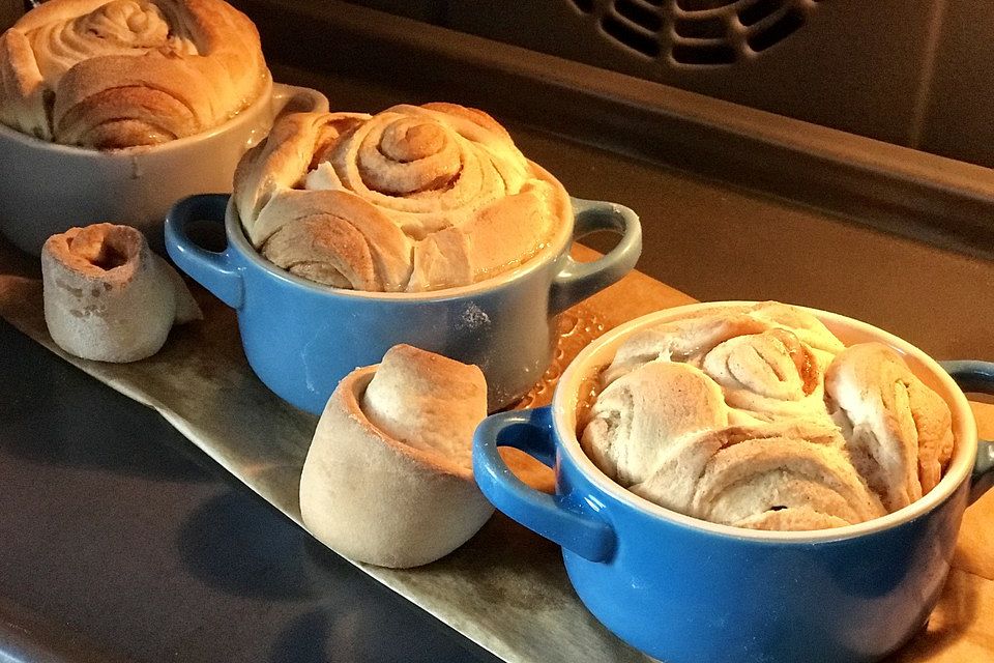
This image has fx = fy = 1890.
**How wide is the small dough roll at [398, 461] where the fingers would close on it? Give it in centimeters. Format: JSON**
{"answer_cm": 5.0}

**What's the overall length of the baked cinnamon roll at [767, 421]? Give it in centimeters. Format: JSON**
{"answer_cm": 8.8}

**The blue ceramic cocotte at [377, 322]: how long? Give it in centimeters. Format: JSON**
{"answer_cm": 13.0}

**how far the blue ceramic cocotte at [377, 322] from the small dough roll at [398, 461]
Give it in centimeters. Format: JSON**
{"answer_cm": 5.3}

